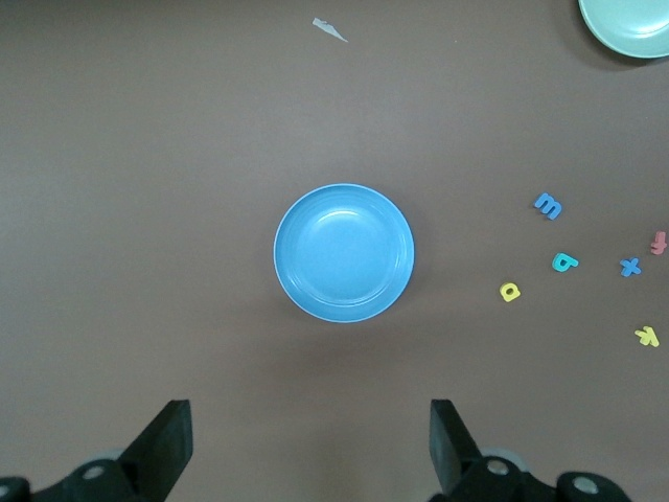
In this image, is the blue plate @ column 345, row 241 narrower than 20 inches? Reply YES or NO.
YES.

